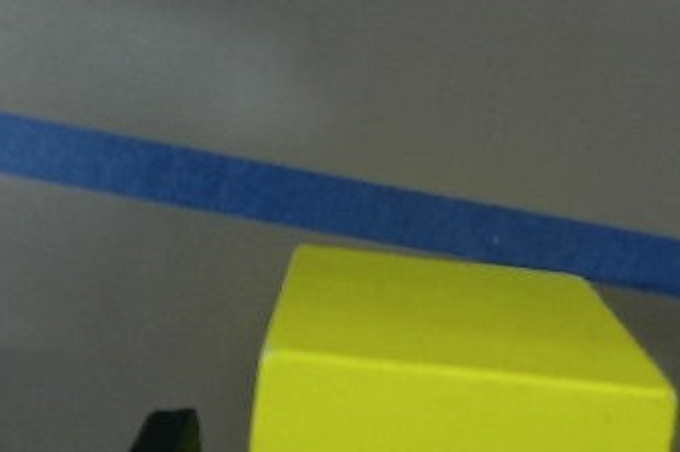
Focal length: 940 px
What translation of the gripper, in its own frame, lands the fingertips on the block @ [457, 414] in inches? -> About 0.2 inches left, 1.0 inches up and 1.9 inches back.
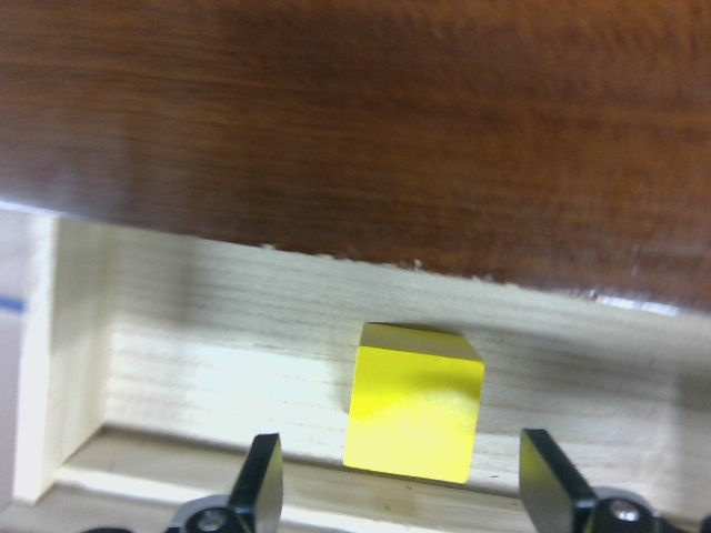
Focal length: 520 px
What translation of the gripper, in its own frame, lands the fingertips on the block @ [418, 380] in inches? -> About 0.4 inches right, 0.4 inches up and 1.5 inches forward.
